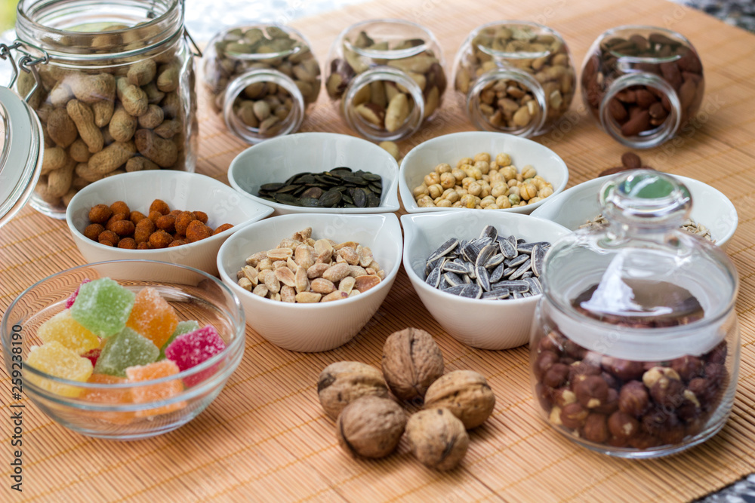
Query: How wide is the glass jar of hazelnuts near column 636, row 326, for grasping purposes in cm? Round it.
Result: 11
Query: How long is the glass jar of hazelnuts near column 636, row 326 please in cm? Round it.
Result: 16
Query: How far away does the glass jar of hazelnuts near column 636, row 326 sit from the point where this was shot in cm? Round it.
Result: 60
